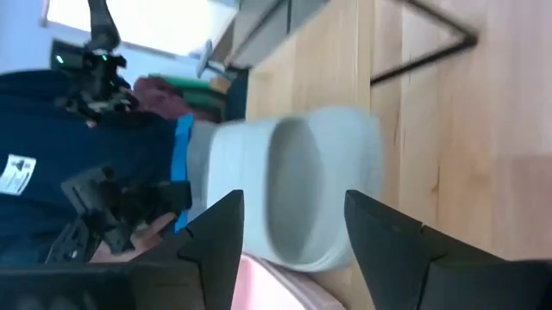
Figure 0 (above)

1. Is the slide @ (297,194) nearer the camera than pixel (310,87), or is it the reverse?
The slide @ (297,194)
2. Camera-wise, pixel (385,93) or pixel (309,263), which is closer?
Pixel (309,263)
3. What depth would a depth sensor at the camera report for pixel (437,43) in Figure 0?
29.2 cm
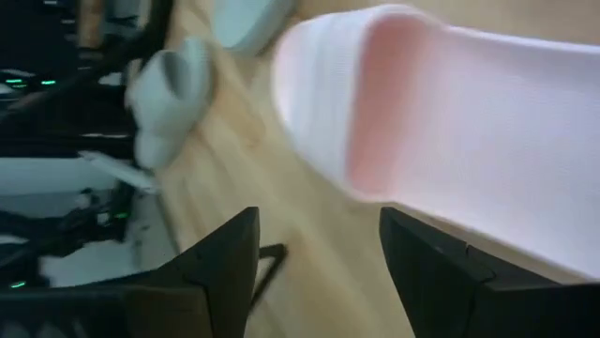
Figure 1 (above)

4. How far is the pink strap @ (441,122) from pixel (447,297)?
12.5 cm
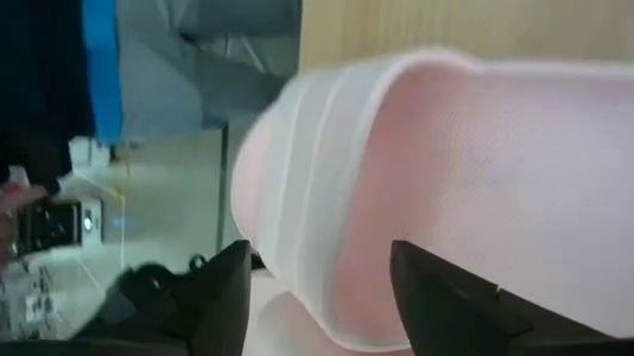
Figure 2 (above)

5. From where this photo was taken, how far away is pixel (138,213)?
311.4 cm
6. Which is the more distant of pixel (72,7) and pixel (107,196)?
Pixel (107,196)
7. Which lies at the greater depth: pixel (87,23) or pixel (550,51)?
Pixel (87,23)
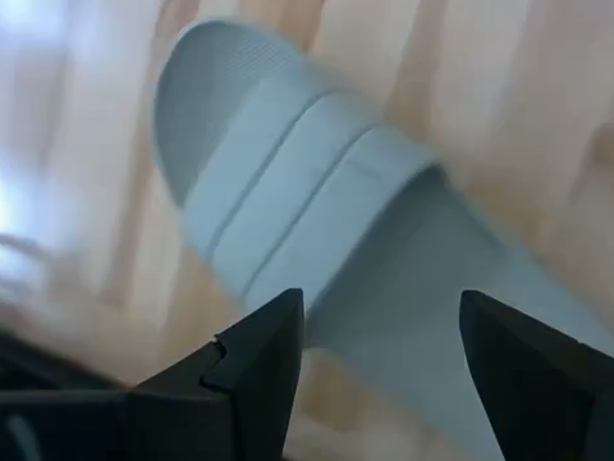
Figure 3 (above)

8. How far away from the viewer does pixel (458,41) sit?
19.6 cm
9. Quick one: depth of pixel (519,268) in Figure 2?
14.2 cm
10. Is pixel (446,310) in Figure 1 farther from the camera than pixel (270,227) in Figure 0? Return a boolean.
False
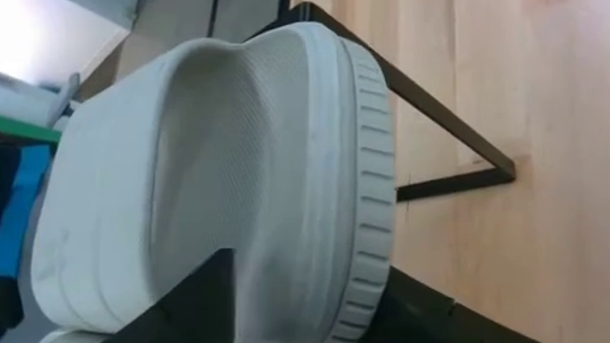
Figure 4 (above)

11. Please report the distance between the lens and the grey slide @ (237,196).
12.7 cm
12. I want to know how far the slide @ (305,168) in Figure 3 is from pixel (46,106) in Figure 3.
19.4 cm
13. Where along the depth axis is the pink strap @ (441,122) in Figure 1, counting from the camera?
17.1 cm
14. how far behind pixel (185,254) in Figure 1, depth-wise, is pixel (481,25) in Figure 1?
8.7 cm
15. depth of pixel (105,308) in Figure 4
11.7 cm
